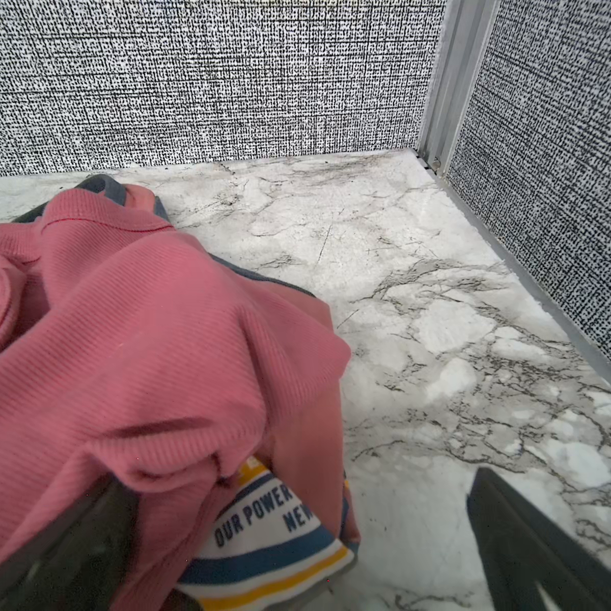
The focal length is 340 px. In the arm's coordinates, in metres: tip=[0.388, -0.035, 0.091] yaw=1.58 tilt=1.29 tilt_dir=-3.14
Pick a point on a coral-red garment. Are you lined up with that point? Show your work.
Coral-red garment: pixel (82, 353)
Spot straight below the gripper: (299, 560)
Error right in the picture ≈ -0.065 m
Error up in the picture ≈ 0.030 m
Picture right, in the arm's axes = (cos(yaw), sin(yaw)) = (cos(1.58), sin(1.58)) = (-0.009, 1.000)
Picture up, in the arm's axes = (-sin(yaw), cos(yaw)) = (-1.000, -0.009)
Move = error right × picture right + error up × picture up = -0.065 × (-0.009, 1.000) + 0.030 × (-1.000, -0.009) = (-0.029, -0.065) m
Goal = tip + move = (0.388, -0.035) + (-0.029, -0.065) = (0.359, -0.100) m
Length of the move = √((-0.029)² + (-0.065)²) = 0.071 m
Lined up (within 0.02 m)? 0.071 ≥ 0.02, so no
